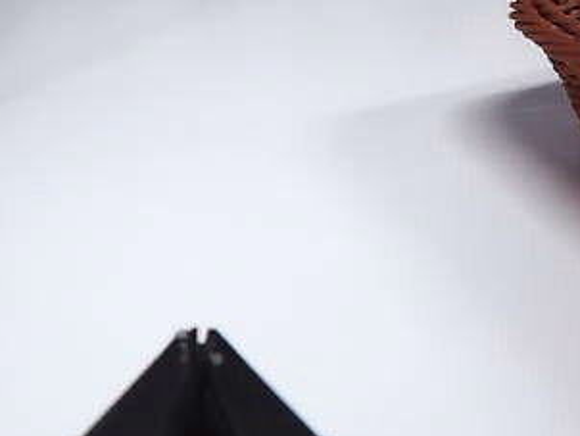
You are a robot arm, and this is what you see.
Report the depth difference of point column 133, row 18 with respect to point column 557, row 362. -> around 23.6 cm
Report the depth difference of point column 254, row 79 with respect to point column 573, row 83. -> around 10.3 cm
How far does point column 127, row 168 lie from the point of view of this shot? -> around 37.9 cm
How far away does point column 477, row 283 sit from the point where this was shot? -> around 31.4 cm
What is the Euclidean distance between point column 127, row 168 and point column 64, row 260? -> around 6.8 cm
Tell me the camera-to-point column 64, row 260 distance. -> around 32.5 cm
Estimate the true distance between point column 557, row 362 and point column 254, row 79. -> around 22.4 cm
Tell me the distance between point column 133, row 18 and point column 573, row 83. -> around 27.6 cm
